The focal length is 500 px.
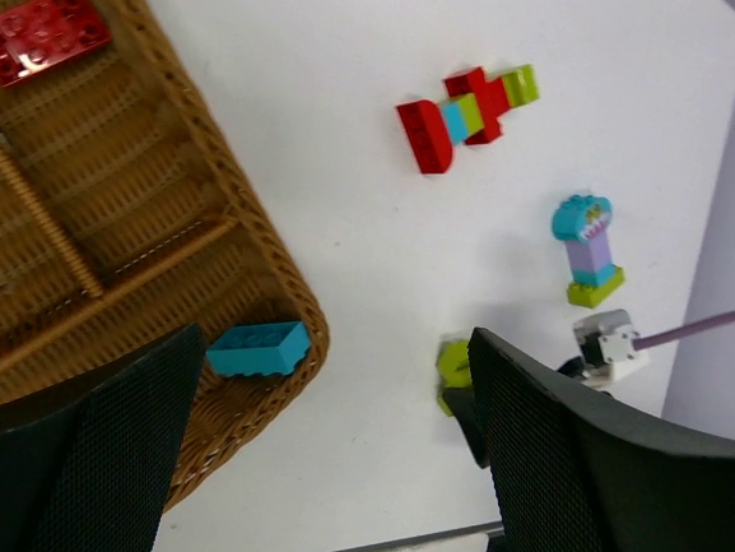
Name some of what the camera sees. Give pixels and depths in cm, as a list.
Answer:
- tray [273,251]: 31.7 cm
- teal brick [256,348]: 31.9 cm
- green lego [456,363]: 48.0 cm
- flat red plate [37,35]: 26.0 cm

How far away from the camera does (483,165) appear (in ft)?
1.574

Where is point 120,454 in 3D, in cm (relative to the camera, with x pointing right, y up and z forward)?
(-4.9, -3.5, 9.7)

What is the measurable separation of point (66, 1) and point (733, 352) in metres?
0.856

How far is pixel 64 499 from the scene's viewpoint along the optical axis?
7.8 centimetres

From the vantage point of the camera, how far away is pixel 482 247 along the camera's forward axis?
0.496m

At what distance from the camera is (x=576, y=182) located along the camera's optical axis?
558 mm

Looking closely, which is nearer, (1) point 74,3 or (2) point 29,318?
(1) point 74,3

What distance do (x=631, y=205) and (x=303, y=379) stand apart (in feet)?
1.603

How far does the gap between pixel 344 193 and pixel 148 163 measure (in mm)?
151

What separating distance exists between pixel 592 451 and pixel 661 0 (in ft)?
2.279

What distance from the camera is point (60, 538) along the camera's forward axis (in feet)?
0.255

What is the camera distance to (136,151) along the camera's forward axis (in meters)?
0.313

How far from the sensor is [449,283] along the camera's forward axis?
481 millimetres

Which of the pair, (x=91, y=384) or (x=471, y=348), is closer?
(x=91, y=384)

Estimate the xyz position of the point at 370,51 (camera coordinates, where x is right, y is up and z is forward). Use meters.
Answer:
(0.002, 0.180, 0.397)

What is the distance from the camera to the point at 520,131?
19.66 inches
